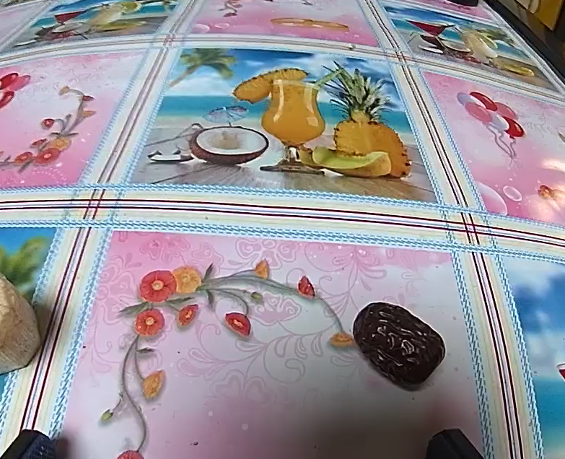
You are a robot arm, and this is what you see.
Depth of the dark date at (400, 343) from the viewer? The dark date at (400, 343) sits about 0.115 m away.
For this image, is the surface at (467, 354) less than 0.24 m away from the camera? Yes
What's the z-distance of the surface at (150, 434) from the camera? Estimated at 0.106 m.
What's the z-distance of the surface at (410, 156) from the camera? It's 0.196 m away.
distance from camera to the surface at (460, 256)? 0.158 m from the camera.
